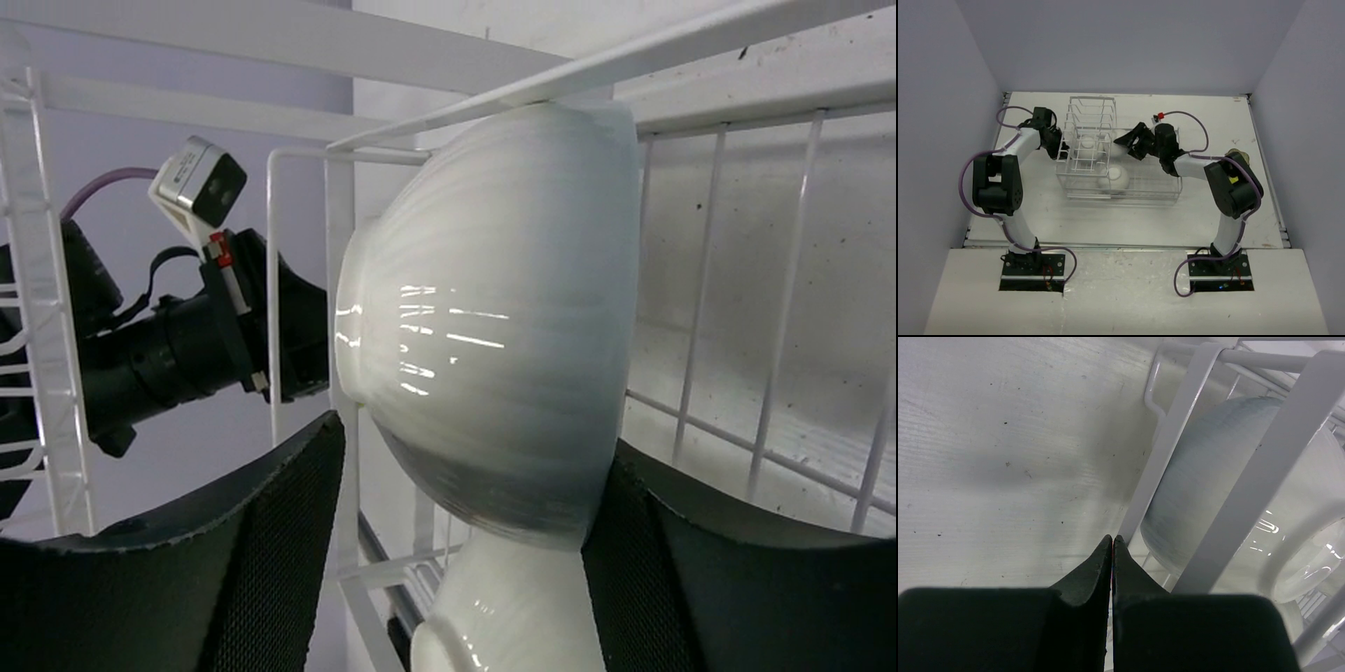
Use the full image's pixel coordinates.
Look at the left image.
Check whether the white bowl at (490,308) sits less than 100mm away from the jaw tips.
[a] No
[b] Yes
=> [b]
